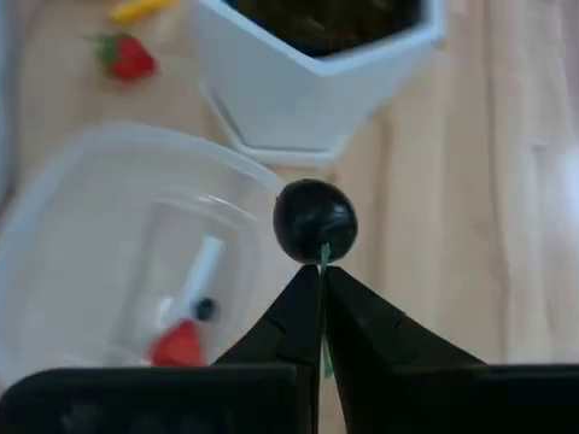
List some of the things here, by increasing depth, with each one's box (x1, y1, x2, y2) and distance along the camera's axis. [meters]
small black ball: [274, 180, 358, 264]; 0.111 m
white plant pot: [191, 0, 445, 166]; 0.225 m
small black ball: [194, 298, 216, 322]; 0.263 m
red strawberry: [98, 34, 157, 82]; 0.298 m

